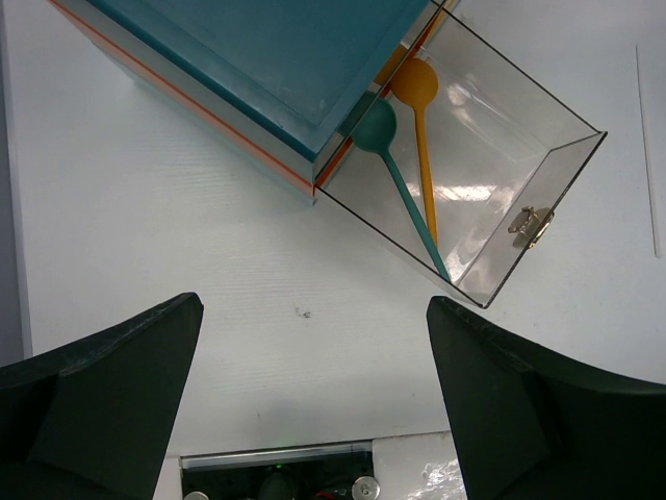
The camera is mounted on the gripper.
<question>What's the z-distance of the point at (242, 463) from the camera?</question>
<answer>Close to 42.7 cm.</answer>
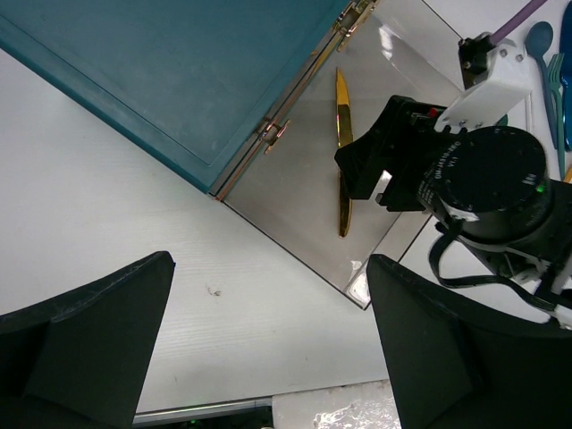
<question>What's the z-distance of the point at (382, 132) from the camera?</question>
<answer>Close to 29.0 cm.</answer>
